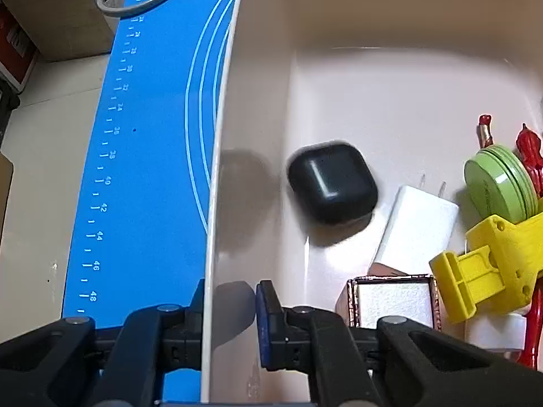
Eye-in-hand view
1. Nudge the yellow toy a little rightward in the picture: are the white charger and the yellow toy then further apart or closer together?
further apart
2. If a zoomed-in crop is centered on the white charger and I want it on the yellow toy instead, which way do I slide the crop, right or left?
right
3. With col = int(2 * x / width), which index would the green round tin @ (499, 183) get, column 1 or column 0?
column 1
